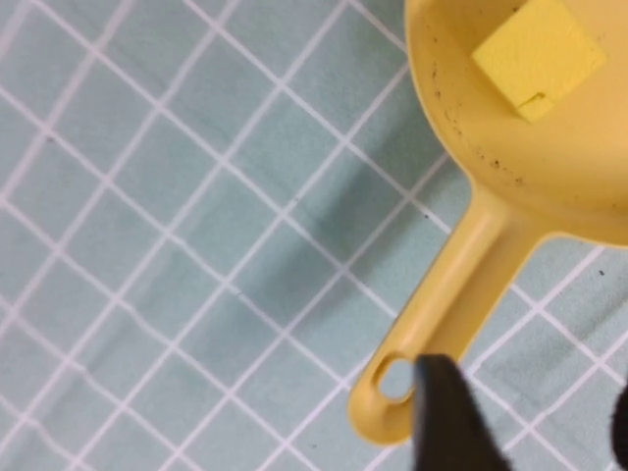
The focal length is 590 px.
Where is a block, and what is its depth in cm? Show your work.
Pixel: (538, 54)
Edge pixels: (508, 20), (570, 92)
Span in pixels = sqrt((570 - 508)**2 + (92 - 20)**2) = 95 px
True span ~ 4.2 cm
Depth = focal length * true span / span in pixels = 590 * 4.2 / 95 = 26.1 cm
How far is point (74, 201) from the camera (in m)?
0.342
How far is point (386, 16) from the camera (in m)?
0.293
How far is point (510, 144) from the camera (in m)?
0.272
